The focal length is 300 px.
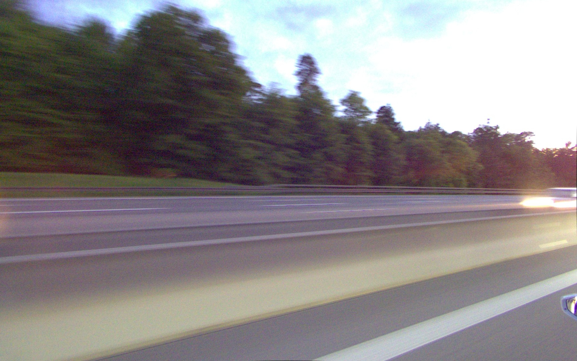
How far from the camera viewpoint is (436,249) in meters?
5.02

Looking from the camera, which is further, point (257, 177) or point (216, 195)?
point (257, 177)

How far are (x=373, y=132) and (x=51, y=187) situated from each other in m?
49.7

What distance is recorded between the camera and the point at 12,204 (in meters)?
15.0

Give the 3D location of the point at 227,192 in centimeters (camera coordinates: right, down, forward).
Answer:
(-590, 92, 2766)

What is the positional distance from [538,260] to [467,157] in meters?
76.4

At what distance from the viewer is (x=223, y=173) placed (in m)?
33.7

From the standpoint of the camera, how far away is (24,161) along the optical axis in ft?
95.9

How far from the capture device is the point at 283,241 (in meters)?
3.52

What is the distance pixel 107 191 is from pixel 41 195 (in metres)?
4.26

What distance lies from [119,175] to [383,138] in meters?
42.3

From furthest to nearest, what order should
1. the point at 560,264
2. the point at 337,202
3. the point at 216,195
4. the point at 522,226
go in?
the point at 216,195 > the point at 337,202 > the point at 522,226 > the point at 560,264

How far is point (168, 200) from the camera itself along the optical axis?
18.8 m

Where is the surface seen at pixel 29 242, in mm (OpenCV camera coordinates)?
(-6001, 1311, 6793)

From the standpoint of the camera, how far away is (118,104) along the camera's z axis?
3157cm

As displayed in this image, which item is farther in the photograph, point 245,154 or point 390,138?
point 390,138

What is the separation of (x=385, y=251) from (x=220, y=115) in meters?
34.9

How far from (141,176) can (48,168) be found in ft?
26.5

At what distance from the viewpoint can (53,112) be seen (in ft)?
85.4

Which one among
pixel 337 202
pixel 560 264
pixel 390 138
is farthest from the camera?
pixel 390 138

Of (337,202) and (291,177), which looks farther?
(291,177)

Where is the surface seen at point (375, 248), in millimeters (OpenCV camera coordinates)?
(1225, 913, 4273)

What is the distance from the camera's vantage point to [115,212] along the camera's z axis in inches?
496
